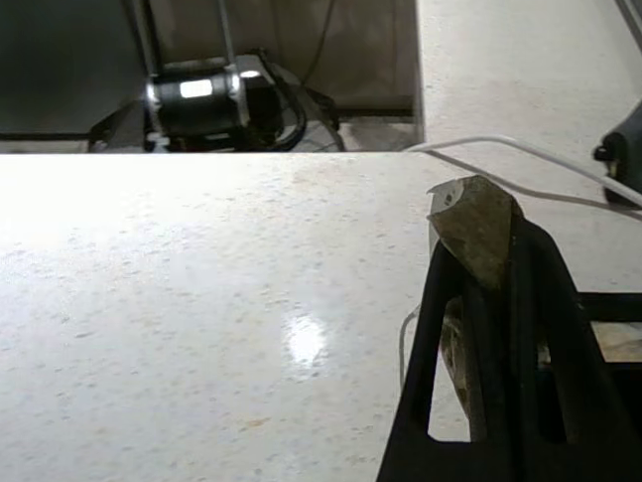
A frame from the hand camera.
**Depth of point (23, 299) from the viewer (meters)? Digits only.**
0.455

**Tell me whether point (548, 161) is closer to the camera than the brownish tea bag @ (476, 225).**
Nope.

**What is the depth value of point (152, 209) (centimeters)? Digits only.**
50.2

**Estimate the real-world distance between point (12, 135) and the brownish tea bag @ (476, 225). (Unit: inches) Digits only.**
79.5

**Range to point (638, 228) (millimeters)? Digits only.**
453

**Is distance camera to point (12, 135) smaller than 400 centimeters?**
Yep.

